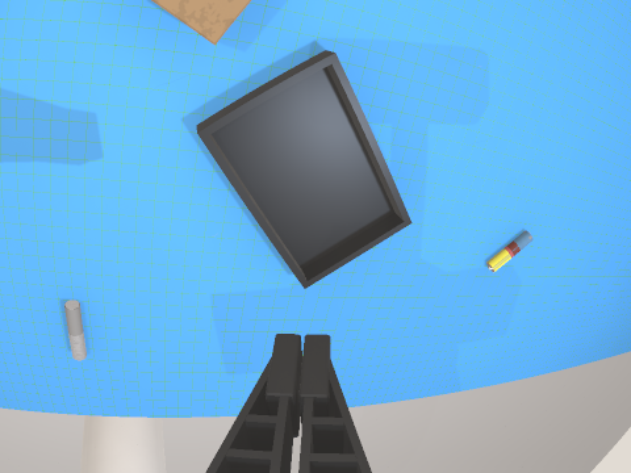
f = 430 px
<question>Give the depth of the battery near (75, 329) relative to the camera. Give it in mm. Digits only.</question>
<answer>242</answer>
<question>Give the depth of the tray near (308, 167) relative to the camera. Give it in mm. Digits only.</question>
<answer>245</answer>
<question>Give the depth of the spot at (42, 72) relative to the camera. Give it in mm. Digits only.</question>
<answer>178</answer>
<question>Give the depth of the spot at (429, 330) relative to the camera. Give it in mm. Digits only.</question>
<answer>351</answer>
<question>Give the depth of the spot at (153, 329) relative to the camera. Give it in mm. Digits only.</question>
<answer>271</answer>
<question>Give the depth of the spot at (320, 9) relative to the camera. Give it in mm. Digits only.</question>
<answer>205</answer>
